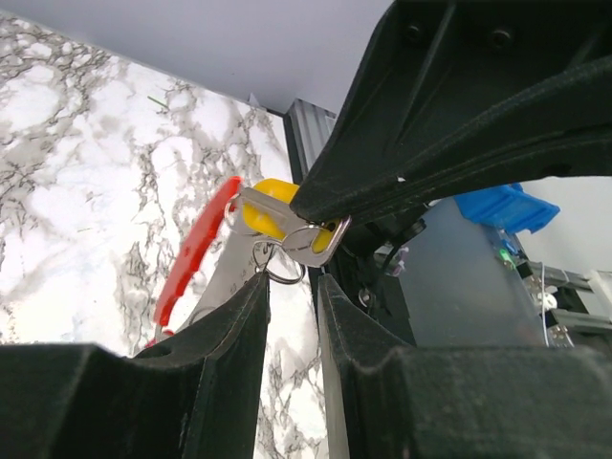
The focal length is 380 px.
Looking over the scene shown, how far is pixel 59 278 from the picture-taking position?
32.6cm

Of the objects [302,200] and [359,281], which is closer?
[302,200]

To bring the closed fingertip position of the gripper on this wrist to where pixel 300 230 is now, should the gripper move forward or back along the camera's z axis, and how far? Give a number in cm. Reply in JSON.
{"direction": "back", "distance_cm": 1.9}

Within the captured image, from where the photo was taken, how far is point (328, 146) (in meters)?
0.13

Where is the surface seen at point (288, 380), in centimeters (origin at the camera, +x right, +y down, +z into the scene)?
(-2.1, 15.2, 39.0)

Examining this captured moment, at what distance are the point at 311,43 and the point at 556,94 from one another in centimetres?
58.2

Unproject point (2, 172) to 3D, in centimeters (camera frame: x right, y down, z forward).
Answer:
(-28.8, -5.8, 34.8)

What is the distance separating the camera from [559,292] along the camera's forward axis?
2.779ft

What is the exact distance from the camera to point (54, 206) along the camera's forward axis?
35.8 cm

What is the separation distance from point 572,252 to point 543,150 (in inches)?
91.21

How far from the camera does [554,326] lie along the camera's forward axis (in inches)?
28.39

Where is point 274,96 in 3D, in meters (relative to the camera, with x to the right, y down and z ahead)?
(-0.061, -0.248, 0.672)

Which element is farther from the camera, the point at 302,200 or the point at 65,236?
the point at 65,236

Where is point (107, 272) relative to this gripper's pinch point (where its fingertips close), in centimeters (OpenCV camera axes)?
(-18.4, 1.7, 20.2)

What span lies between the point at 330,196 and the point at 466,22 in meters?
0.07

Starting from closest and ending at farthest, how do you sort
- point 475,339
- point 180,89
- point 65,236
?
point 65,236 → point 180,89 → point 475,339

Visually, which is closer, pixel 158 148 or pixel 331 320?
pixel 331 320

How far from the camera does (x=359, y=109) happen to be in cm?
12.9

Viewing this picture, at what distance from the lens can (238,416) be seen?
0.284ft

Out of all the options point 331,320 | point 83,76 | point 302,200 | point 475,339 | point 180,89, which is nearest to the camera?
point 331,320

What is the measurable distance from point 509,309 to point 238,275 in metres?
0.68

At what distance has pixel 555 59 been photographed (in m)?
0.10

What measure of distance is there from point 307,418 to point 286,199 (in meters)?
0.31

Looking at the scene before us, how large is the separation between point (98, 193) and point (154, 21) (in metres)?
0.30

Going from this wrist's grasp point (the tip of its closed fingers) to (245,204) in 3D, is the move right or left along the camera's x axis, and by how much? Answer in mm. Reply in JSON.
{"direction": "left", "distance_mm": 19}

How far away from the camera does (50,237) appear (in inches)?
13.39

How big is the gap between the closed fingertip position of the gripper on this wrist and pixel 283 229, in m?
0.02
